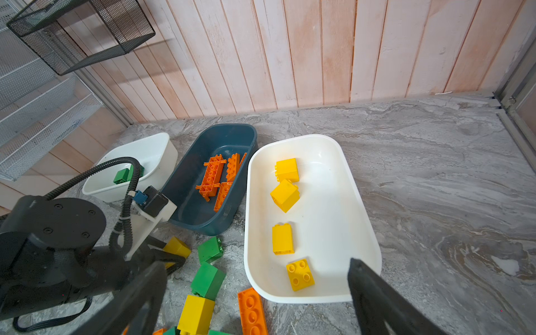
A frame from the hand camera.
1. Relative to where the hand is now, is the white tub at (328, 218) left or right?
right
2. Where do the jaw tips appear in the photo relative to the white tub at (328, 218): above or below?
below
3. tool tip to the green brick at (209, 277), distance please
approximately 232 mm
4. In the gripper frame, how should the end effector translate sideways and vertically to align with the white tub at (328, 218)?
right: 125 mm, down: 128 mm
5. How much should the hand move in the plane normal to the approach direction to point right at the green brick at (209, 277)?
left: 67 mm, down: 186 mm
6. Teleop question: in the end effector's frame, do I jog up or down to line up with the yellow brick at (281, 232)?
down
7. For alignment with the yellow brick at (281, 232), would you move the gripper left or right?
right
